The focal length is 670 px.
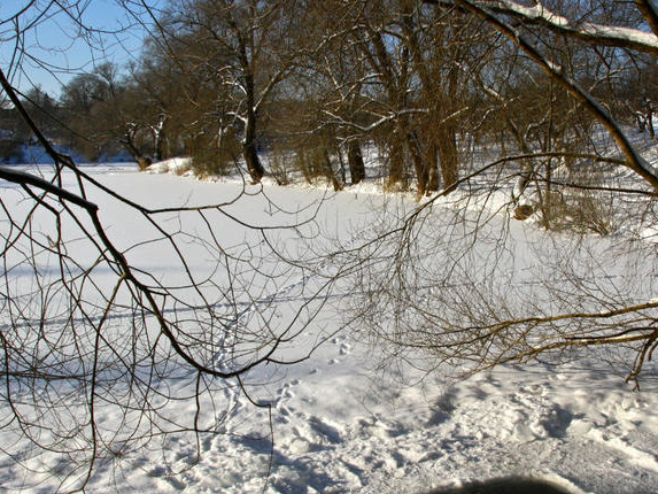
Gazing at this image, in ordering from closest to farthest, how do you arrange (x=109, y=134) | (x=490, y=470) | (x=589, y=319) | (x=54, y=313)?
(x=109, y=134), (x=490, y=470), (x=589, y=319), (x=54, y=313)

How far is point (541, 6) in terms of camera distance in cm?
425

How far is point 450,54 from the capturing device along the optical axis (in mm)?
4755

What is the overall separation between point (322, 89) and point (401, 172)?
41.7 inches

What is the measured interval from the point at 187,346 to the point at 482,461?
2.80 meters

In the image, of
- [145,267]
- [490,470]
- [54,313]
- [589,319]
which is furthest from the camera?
[145,267]

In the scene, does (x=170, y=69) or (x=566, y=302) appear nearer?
(x=170, y=69)

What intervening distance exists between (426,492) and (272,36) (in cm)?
329

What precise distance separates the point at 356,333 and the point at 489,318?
1.82 metres

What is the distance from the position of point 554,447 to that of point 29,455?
11.8 ft

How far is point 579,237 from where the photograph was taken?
5.29 m

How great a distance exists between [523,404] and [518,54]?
2704 millimetres

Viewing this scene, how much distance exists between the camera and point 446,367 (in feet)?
19.7

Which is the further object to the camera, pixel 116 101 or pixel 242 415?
pixel 242 415

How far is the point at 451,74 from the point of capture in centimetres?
480

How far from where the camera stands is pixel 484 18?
13.5ft

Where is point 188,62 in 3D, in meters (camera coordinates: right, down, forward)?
(-0.69, -0.92, 3.50)

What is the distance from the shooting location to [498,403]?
17.6 feet

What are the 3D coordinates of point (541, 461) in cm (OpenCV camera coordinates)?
(149, 150, 455)

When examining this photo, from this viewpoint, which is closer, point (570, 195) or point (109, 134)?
point (109, 134)

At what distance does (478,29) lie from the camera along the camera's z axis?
4.75m

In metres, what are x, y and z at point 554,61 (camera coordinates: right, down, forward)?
(1.43, -1.17, 4.19)

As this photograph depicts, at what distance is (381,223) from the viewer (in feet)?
17.1
